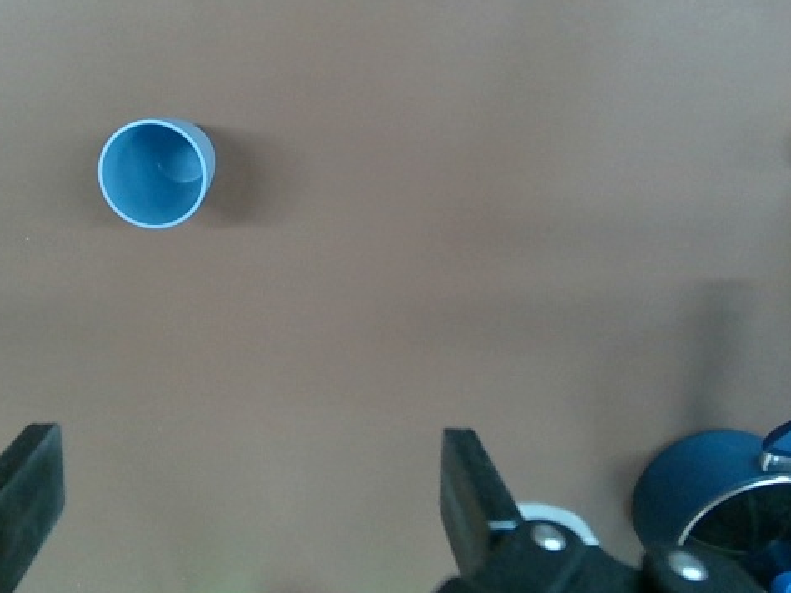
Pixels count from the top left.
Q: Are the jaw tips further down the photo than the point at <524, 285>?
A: Yes
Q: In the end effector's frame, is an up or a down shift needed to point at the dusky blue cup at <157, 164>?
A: Up
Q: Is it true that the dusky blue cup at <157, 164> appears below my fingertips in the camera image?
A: No
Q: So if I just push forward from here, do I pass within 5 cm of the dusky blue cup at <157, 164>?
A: No
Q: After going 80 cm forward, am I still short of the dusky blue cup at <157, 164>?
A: No
